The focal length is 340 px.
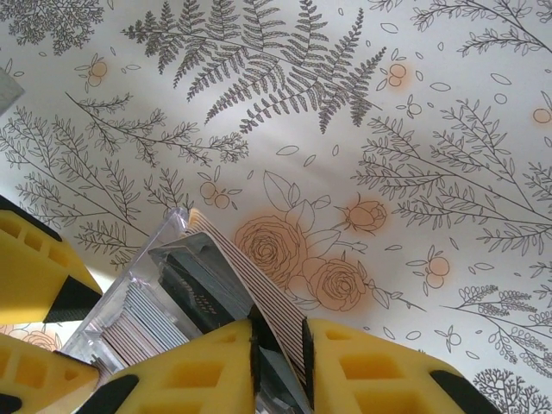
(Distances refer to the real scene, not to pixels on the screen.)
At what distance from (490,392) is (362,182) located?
121mm

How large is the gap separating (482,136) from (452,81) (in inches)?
1.37

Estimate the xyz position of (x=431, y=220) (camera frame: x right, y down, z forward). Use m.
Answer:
(0.081, 0.007, 0.176)

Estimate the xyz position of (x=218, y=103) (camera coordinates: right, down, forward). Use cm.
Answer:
(-3.5, -6.0, 19.6)

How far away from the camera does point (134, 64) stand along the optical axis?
0.672 feet

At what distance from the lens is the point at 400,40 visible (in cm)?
19.0

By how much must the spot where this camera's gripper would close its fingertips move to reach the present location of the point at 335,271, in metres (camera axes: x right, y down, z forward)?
(0.029, -0.002, 0.085)

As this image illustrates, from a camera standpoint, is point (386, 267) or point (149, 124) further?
point (149, 124)

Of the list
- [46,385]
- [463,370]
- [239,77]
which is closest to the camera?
[46,385]

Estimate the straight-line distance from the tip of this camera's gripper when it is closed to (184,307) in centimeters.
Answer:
3.5

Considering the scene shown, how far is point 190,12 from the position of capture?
0.674 ft

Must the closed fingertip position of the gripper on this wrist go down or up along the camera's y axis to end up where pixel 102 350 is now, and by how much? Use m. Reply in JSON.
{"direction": "down", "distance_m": 0.020}

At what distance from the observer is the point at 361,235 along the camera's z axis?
0.179 metres

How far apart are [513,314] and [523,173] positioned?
0.072 meters

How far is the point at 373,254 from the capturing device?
17.7cm

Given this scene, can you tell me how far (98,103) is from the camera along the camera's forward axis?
20.4cm

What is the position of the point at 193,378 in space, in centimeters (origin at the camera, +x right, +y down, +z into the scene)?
(-1.8, 3.6, 7.1)

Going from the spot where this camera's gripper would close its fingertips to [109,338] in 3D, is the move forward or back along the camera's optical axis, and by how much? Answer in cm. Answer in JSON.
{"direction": "forward", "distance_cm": 3.3}

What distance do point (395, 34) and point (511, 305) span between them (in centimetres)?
15.8

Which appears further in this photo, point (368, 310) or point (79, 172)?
point (79, 172)

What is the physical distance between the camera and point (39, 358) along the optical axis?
0.365 ft

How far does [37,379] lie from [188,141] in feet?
0.428

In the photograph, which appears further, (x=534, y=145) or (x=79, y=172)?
(x=79, y=172)

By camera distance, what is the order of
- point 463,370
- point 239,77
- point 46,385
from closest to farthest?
point 46,385, point 463,370, point 239,77

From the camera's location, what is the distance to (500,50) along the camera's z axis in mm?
184

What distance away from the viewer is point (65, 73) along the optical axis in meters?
0.209

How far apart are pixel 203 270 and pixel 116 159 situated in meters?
0.129
